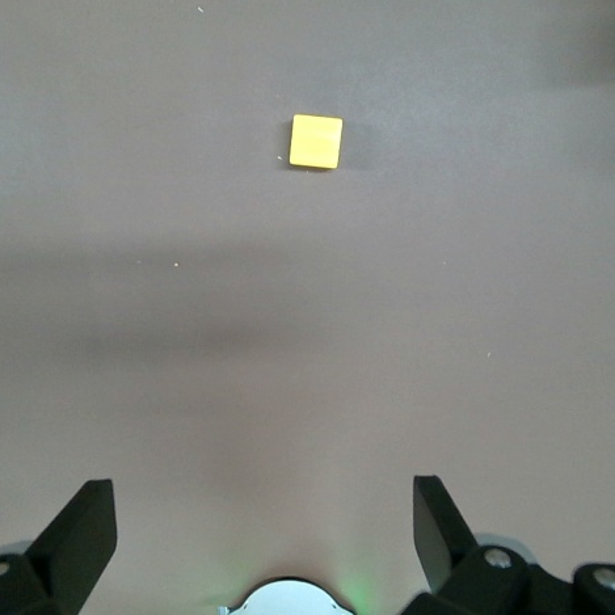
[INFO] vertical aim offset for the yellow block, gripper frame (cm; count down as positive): -18.7
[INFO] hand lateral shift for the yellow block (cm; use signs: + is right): 3.3
